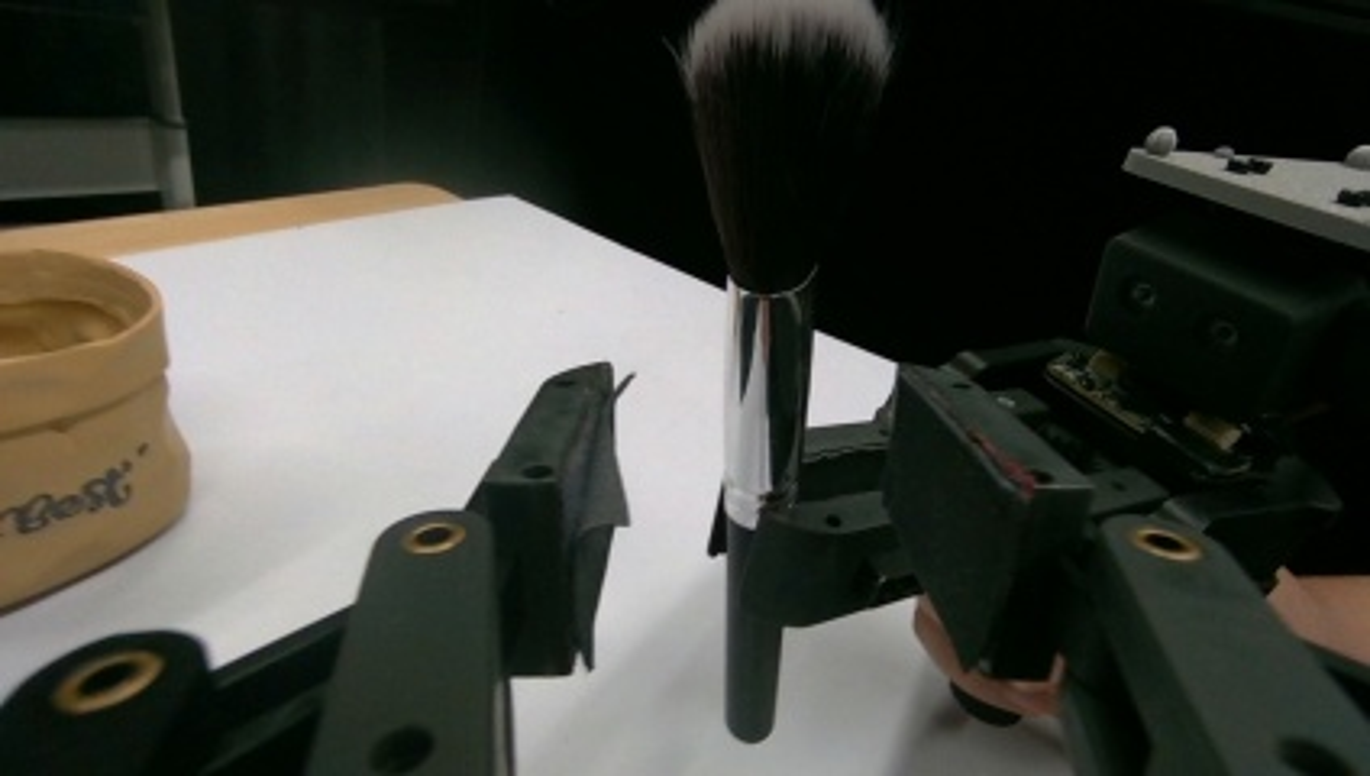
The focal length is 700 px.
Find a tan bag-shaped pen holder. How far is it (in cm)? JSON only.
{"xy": [92, 444], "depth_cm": 18.8}
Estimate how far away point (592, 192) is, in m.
1.408
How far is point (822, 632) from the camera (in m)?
0.262
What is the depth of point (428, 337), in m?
0.374
